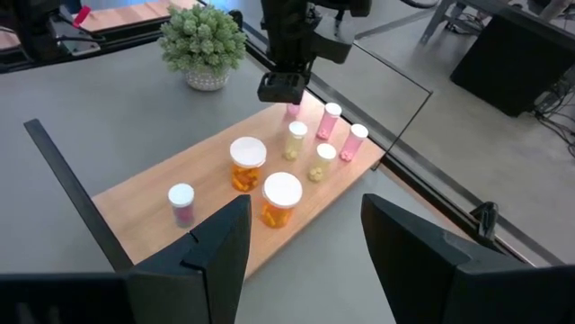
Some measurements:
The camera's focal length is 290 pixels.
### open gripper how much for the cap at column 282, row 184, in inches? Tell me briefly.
1.8 inches

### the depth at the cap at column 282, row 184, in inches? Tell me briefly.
The depth is 13.3 inches.

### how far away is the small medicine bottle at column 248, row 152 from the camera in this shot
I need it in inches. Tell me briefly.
14.0 inches, roughly.

